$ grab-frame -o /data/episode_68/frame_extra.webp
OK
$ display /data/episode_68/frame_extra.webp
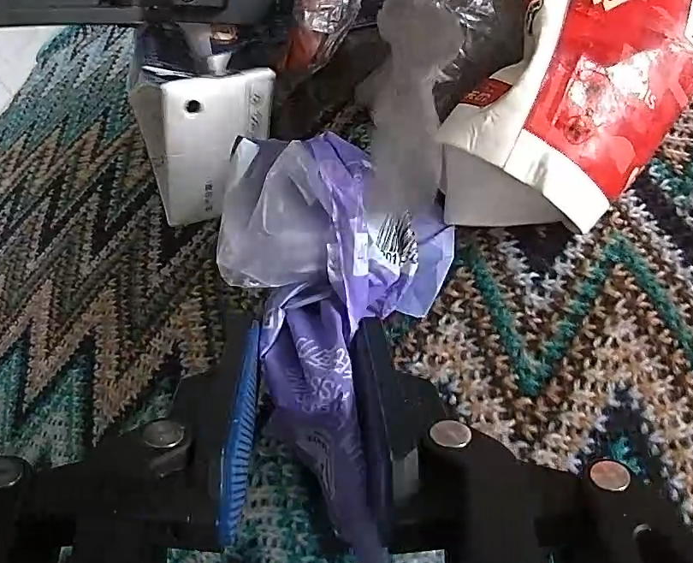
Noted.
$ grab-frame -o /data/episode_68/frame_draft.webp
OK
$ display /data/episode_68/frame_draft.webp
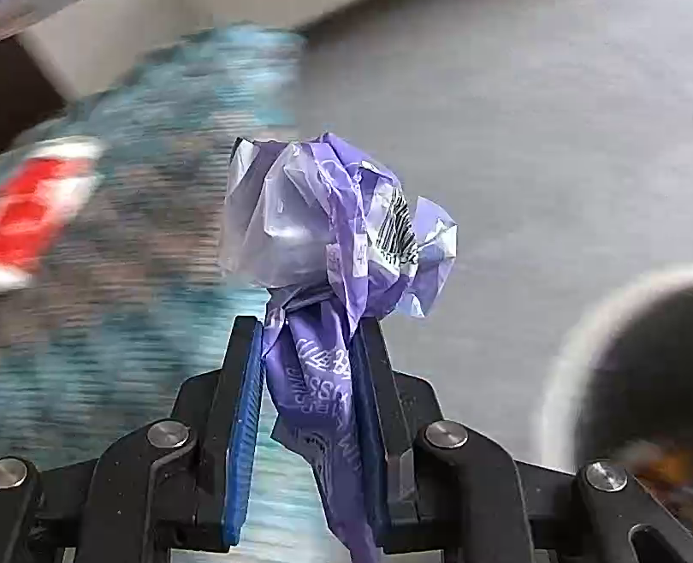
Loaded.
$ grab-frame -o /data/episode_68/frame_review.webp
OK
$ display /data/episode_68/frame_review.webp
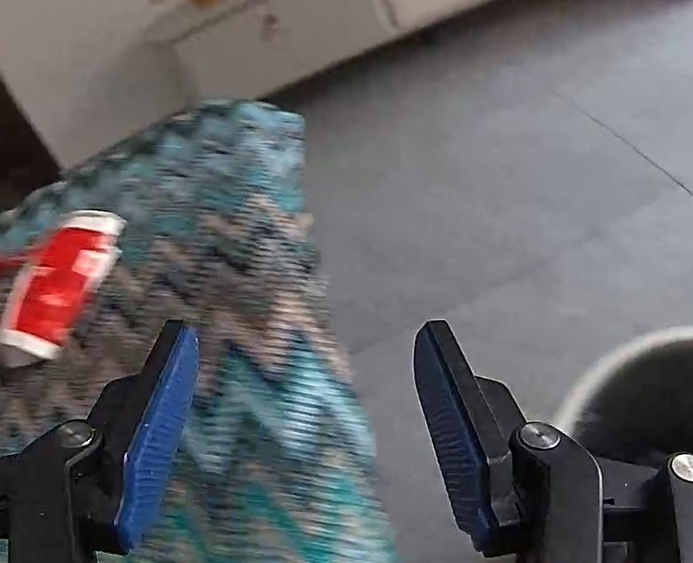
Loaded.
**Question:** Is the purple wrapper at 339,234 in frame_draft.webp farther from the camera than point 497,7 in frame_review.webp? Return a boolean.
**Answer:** False

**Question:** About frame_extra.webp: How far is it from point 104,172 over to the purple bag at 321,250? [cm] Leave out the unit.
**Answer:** 17.3

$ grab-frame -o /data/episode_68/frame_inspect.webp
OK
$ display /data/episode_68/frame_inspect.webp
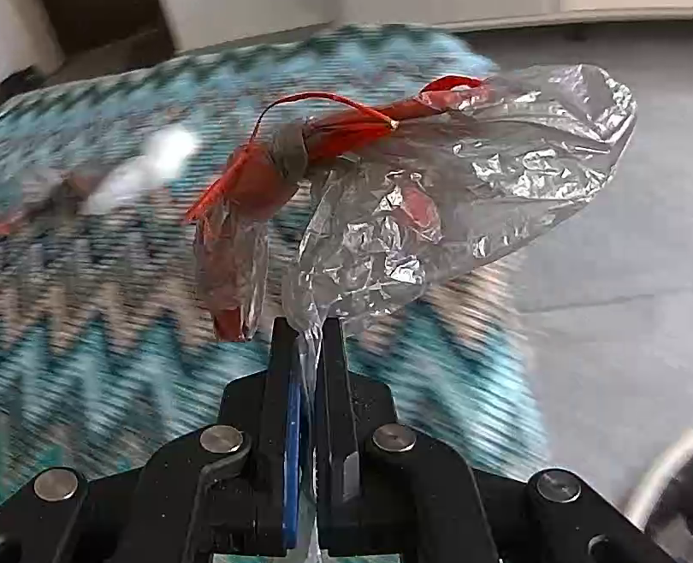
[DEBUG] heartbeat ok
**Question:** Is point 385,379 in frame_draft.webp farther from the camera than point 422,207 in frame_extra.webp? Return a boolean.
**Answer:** False

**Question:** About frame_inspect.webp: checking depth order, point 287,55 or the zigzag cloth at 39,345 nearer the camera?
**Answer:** zigzag cloth at 39,345

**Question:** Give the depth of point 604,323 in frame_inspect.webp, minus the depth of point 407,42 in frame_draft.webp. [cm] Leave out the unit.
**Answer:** -50.5

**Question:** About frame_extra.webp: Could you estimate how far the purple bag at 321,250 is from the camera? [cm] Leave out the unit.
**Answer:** 11.5

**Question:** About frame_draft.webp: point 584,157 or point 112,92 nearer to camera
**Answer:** point 112,92

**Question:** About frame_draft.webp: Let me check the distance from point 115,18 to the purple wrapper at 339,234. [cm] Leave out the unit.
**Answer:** 173.1

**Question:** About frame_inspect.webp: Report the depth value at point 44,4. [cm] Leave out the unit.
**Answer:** 210.9

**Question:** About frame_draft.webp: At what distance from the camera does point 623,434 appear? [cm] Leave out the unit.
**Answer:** 43.6

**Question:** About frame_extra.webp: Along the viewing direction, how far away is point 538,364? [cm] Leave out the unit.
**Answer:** 12.1

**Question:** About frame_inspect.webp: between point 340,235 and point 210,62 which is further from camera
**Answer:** point 210,62

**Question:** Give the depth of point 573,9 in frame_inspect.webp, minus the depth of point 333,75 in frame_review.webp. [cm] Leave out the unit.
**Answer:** -37.5

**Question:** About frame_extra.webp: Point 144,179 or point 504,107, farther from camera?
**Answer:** point 144,179

